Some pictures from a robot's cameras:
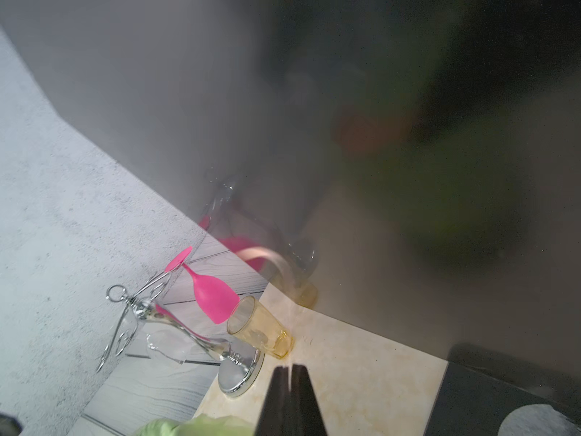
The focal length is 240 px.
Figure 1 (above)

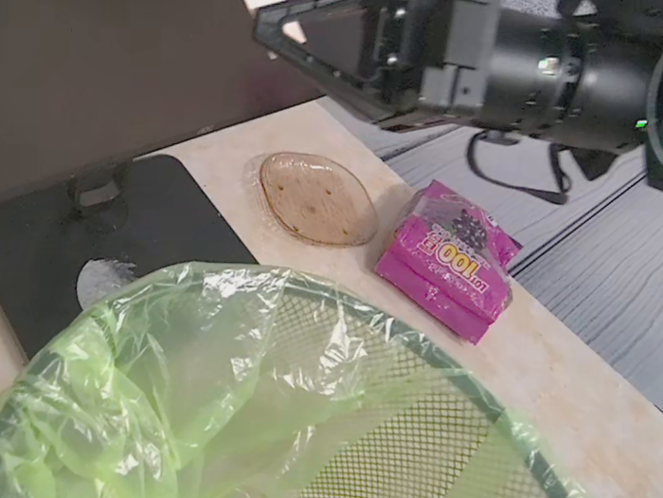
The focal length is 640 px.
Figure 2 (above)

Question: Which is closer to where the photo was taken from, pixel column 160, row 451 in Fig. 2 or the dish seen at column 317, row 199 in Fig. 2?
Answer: The nearer one is pixel column 160, row 451 in Fig. 2.

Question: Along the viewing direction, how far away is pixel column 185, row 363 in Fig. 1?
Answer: I'd estimate 25 inches.

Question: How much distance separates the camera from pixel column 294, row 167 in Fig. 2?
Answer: 29 inches, roughly.

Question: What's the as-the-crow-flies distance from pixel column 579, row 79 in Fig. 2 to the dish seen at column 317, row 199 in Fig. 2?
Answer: Approximately 17 inches.

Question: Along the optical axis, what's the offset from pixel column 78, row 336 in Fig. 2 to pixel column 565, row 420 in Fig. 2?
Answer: Around 20 inches deeper.

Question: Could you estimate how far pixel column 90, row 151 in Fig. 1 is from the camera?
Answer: I'd estimate 22 inches.

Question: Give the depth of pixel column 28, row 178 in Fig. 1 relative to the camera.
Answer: It's roughly 19 inches from the lens.

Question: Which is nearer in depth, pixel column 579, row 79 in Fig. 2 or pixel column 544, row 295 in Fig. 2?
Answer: Pixel column 579, row 79 in Fig. 2 is in front.

